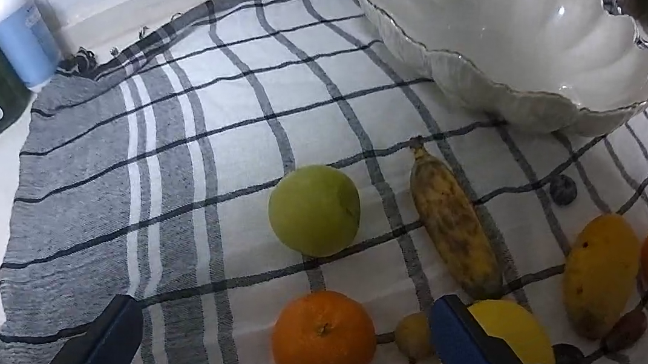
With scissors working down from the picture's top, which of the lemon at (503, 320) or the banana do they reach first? the banana
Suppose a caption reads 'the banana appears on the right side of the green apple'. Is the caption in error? no
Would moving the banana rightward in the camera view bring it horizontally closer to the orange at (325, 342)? no
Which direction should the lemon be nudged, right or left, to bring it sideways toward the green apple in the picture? left
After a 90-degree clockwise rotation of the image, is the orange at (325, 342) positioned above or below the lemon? above
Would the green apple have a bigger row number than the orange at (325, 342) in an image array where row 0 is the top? no
